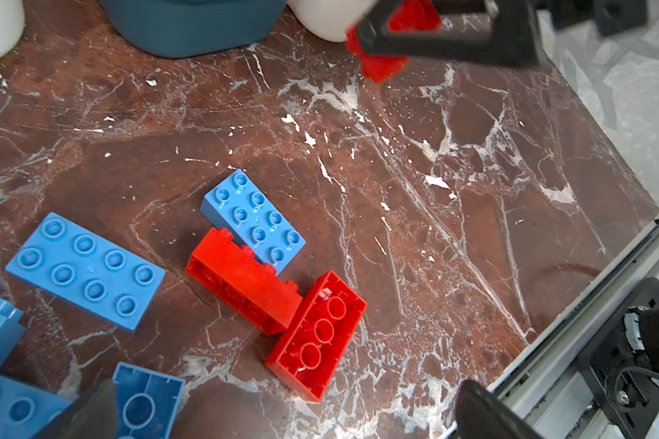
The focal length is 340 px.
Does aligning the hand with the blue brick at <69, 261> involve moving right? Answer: Nope.
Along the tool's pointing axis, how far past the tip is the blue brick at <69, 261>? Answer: 3.1 inches.
